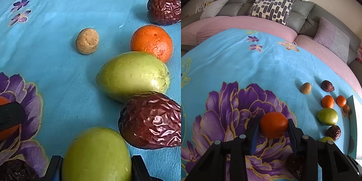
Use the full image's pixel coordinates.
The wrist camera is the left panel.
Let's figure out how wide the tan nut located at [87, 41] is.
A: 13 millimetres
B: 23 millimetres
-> B: 23 millimetres
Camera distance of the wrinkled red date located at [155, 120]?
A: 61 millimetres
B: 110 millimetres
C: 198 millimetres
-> B: 110 millimetres
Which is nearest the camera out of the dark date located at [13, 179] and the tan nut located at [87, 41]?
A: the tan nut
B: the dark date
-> B: the dark date
